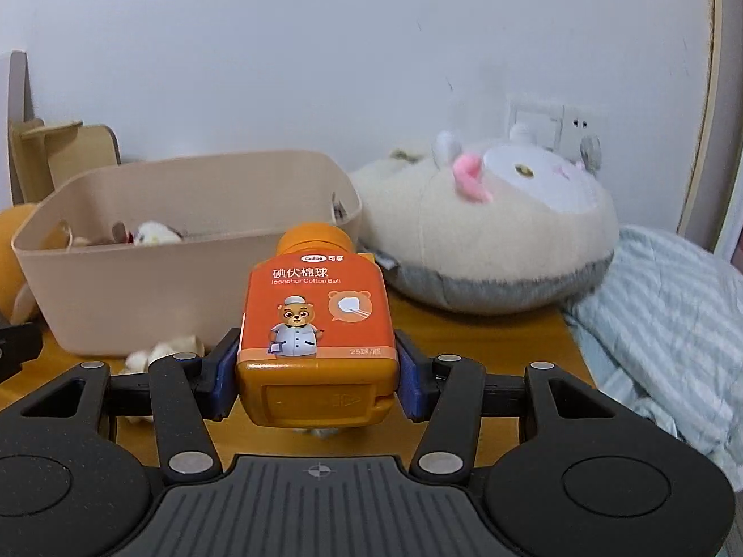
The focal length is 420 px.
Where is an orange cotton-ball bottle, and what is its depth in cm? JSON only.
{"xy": [318, 362], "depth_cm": 11.1}
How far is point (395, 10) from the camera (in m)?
0.49
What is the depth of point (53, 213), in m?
0.36
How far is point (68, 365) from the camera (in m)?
0.32
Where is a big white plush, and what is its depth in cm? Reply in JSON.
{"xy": [497, 226], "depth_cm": 31.0}
